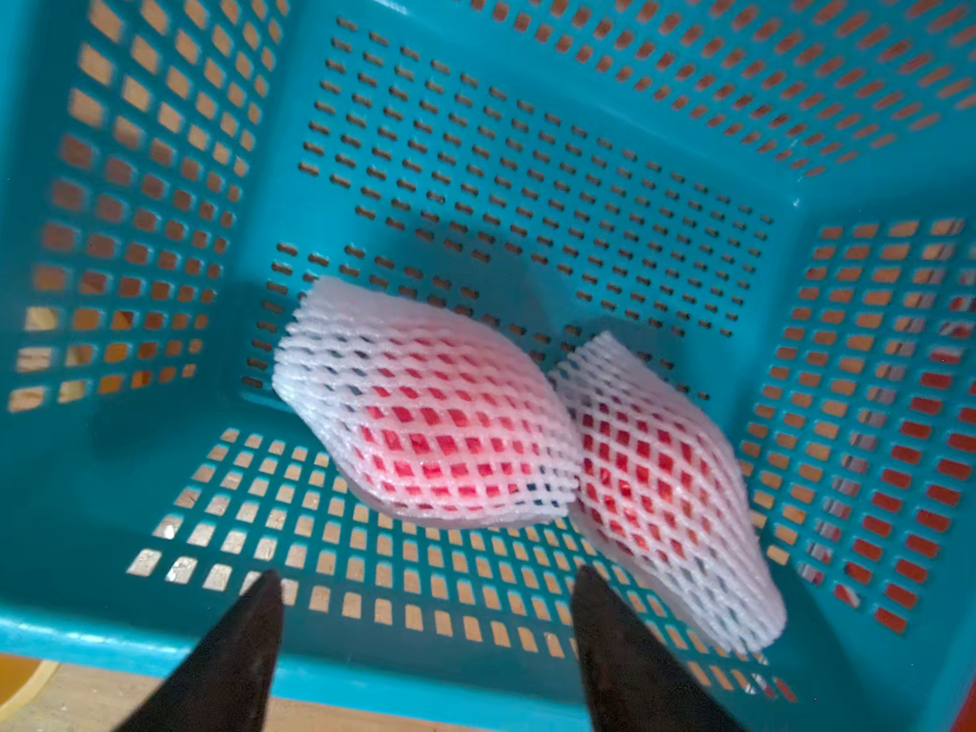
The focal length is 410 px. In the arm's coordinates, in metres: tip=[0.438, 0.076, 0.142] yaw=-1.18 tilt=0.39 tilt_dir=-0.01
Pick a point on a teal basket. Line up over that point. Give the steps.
Teal basket: pixel (46, 95)
Spot straight below the gripper: (409, 496)
Error right in the image ≈ -0.089 m
Error up in the image ≈ 0.108 m
Image right, in the arm's axes = (cos(yaw), sin(yaw)) = (cos(-1.18), sin(-1.18)) = (0.381, -0.925)
Image up, in the arm's axes = (-sin(yaw), cos(yaw)) = (0.925, 0.381)
Move = error right · image right + error up · image up = -0.089 · (0.381, -0.925) + 0.108 · (0.925, 0.381) = (0.066, 0.123) m
Goal = tip + move = (0.438, 0.076) + (0.066, 0.123) = (0.504, 0.199) m
Length of the move = √(0.066² + 0.123²) = 0.140 m
Lined up before moving (within 0.02 m)? 0.140 ≥ 0.02, so no
